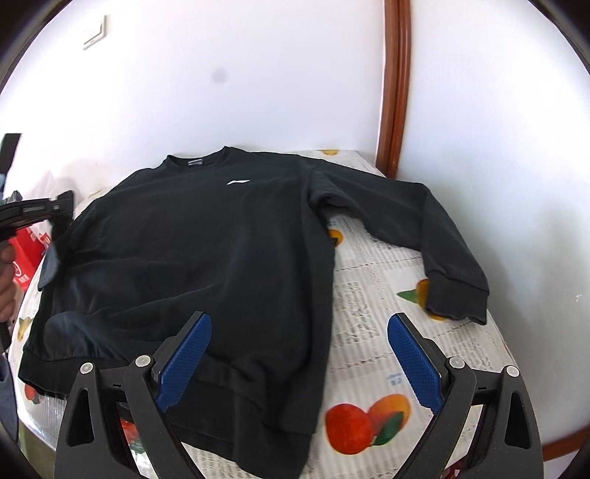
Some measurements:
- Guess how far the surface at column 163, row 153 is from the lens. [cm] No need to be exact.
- 52 cm
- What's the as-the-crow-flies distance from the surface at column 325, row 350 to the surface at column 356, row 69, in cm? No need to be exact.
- 64 cm
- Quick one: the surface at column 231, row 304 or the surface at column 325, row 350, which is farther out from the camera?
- the surface at column 231, row 304
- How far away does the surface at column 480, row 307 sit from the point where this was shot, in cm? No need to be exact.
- 21 cm
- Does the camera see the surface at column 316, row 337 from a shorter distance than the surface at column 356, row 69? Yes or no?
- yes
